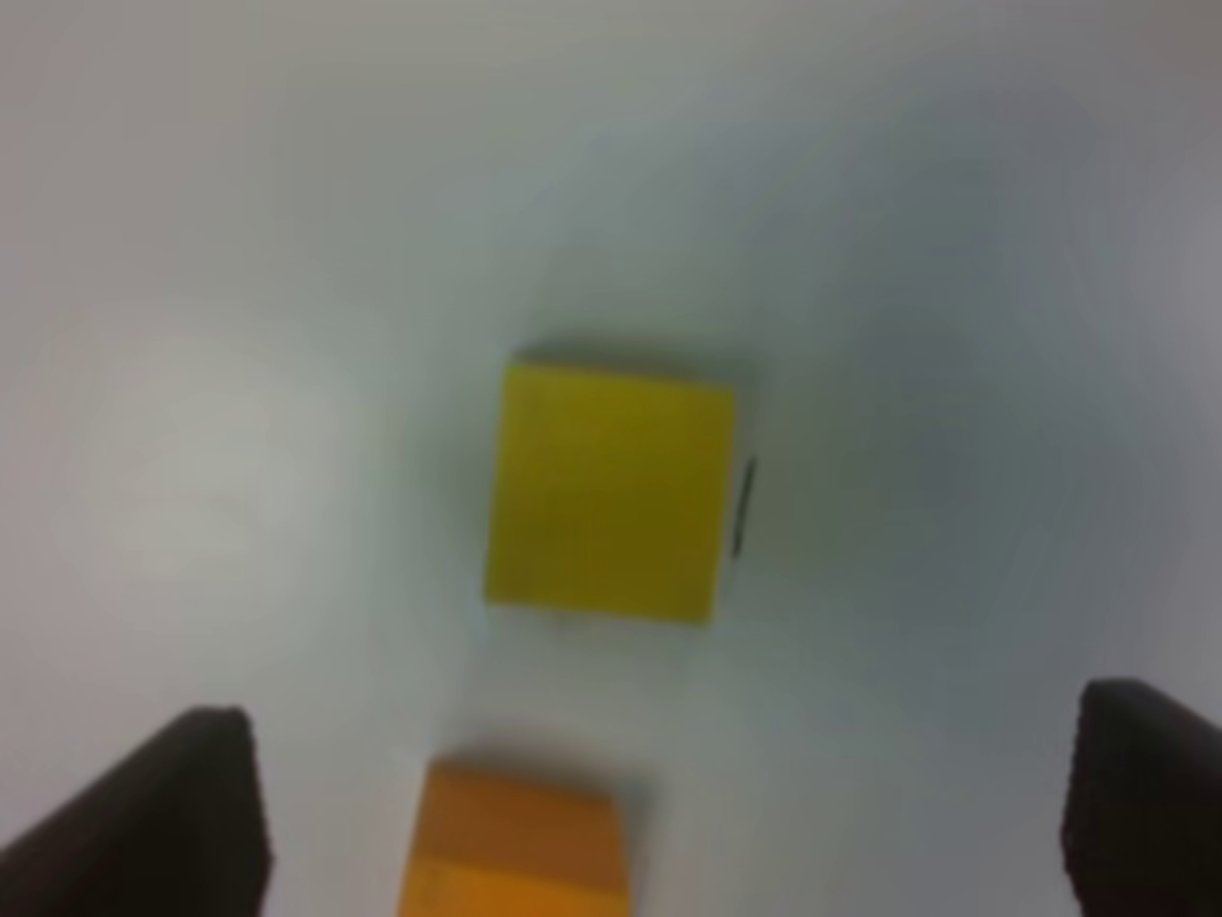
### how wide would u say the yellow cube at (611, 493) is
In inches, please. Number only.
1.5

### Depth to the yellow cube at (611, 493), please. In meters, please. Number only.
0.192

